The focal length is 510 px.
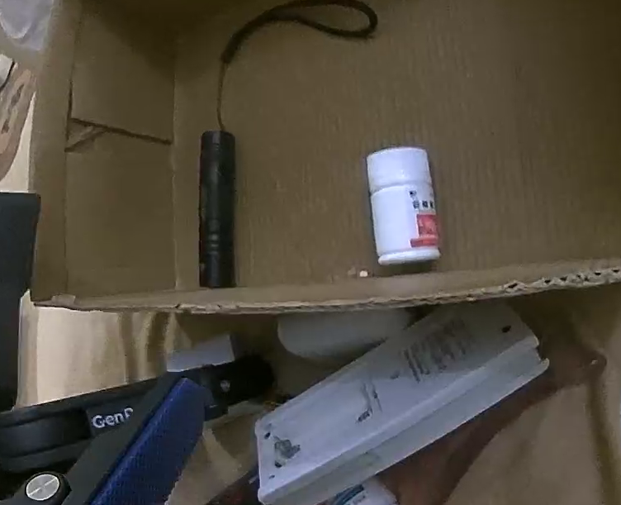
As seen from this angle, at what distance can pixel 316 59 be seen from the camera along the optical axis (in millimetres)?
257

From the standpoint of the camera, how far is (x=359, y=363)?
204 millimetres

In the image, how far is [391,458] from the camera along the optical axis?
0.17 metres

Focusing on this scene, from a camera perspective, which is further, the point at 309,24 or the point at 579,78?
the point at 309,24

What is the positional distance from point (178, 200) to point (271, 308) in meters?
0.19

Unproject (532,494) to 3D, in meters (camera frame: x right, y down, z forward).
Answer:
(0.080, 0.094, 0.164)

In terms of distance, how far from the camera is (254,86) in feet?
0.92

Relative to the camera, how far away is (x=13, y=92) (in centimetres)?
219.6

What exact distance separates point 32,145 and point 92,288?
8.2cm

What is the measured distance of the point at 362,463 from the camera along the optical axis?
0.17 meters

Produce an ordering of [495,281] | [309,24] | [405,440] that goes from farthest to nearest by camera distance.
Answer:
[309,24]
[405,440]
[495,281]

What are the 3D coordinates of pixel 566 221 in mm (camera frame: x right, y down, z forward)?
(102, -12, 185)

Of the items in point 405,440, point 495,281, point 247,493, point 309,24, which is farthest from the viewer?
point 309,24

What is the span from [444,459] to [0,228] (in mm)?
187

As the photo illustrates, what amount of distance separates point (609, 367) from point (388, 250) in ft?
0.33

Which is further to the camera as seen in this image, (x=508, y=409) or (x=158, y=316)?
(x=158, y=316)

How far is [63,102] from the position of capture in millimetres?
249

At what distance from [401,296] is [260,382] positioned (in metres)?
0.13

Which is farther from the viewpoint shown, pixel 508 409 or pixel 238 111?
pixel 238 111

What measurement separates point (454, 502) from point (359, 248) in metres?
0.12

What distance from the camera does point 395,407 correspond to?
17.4 centimetres

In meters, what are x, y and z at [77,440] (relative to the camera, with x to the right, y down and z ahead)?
(-0.077, 0.059, 0.142)

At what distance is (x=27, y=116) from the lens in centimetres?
190.9
